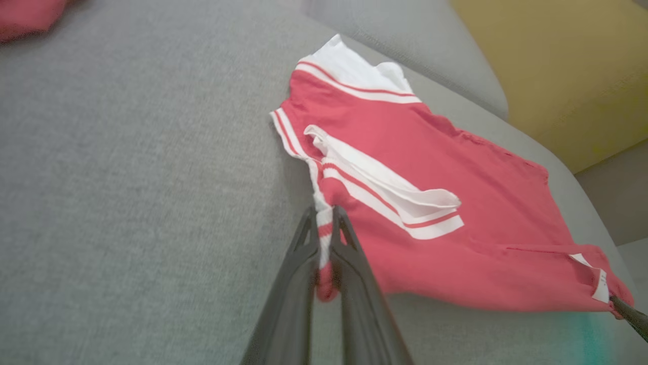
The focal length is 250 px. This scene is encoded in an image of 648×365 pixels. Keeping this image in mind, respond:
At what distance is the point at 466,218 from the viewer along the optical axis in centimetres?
25.4

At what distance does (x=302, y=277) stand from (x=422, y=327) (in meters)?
0.164

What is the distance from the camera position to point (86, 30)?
0.177 metres

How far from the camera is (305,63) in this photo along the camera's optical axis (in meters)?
0.248

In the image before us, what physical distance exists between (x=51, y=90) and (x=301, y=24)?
0.271 metres

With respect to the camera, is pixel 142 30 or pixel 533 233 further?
pixel 533 233

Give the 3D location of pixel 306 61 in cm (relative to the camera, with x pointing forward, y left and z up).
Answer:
(24.9, 1.8, 13.4)

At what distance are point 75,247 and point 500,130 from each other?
57.0cm

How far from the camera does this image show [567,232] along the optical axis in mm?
334

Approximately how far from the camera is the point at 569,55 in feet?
2.034

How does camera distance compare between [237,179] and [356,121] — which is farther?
[356,121]

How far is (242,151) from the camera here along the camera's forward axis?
182 mm

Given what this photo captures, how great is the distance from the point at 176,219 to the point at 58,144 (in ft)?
0.264

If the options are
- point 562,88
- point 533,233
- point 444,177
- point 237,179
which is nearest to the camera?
point 237,179

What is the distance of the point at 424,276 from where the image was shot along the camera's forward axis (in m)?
0.166

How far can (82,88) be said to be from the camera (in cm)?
15.5

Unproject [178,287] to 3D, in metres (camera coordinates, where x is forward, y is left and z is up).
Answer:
(0.135, 0.081, -0.052)

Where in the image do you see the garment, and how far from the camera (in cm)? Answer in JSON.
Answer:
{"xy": [430, 203], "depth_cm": 21.0}
